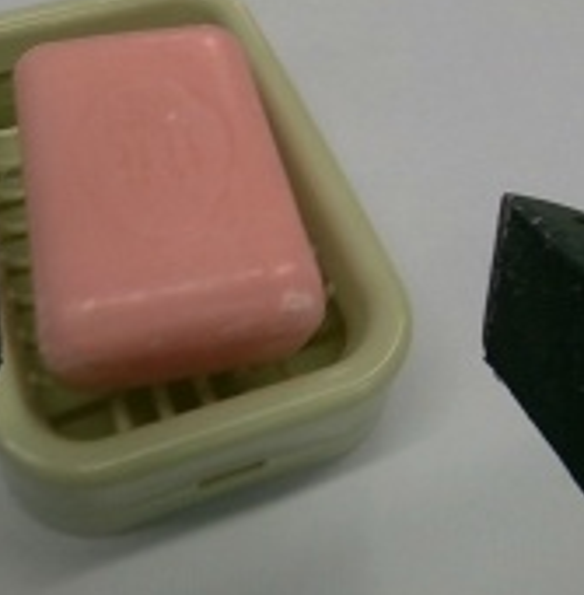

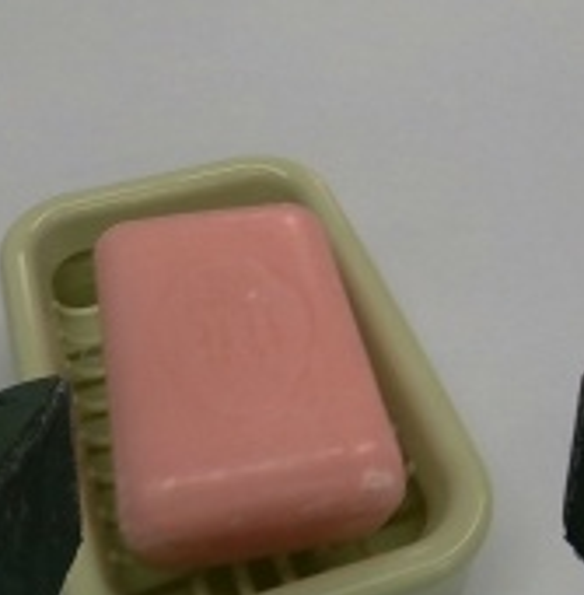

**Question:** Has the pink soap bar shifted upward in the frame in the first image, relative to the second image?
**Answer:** yes

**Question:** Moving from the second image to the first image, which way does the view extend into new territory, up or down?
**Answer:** down

